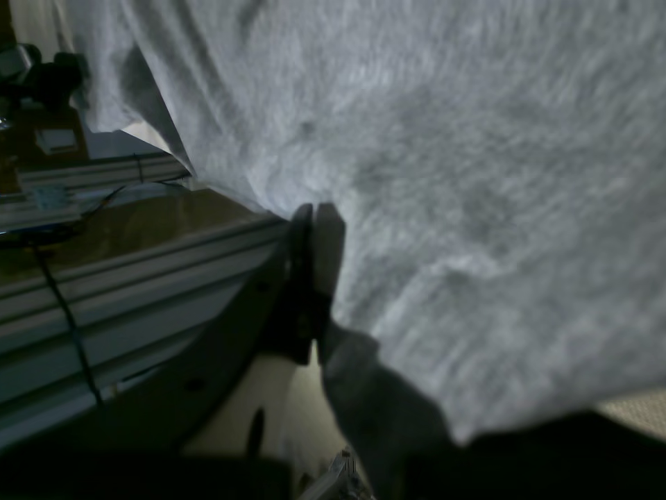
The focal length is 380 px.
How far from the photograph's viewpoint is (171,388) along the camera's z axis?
0.191ft

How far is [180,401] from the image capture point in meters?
0.056

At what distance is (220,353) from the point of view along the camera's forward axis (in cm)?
6.6

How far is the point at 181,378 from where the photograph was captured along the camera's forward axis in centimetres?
6.0

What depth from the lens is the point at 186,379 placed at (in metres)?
0.060

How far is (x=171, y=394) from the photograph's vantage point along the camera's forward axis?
0.057 m
